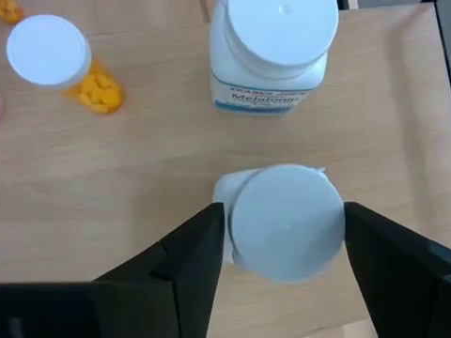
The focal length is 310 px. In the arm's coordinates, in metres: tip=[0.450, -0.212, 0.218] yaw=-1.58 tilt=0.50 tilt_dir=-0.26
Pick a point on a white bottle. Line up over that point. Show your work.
White bottle: at (284, 223)
Spot straight below the gripper: (291, 222)
Offset right in the image ≈ -0.005 m
Offset up in the image ≈ 0.000 m
Image right, in the arm's axes = (cos(yaw), sin(yaw)) = (cos(-1.58), sin(-1.58)) = (-0.009, -1.000)
Image up, in the arm's axes = (-sin(yaw), cos(yaw)) = (1.000, -0.009)
Move = offset right × image right + offset up × image up = -0.005 × (-0.009, -1.000) + 0.000 × (1.000, -0.009) = (0.000, 0.005) m
Goal = tip + move = (0.450, -0.212) + (0.000, 0.005) = (0.450, -0.207) m
Length of the move = √(0.000² + 0.005²) = 0.005 m
Lined up to begin with (within 0.02 m)? 0.005 < 0.02, so yes
